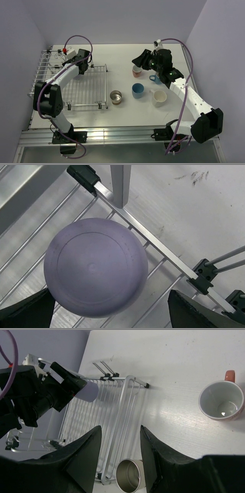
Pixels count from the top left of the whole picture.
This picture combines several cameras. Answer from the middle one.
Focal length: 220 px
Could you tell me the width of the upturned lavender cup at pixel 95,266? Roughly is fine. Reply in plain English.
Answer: That'd be about 57 mm.
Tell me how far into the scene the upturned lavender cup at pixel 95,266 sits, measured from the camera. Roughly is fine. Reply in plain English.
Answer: Roughly 112 mm from the viewpoint.
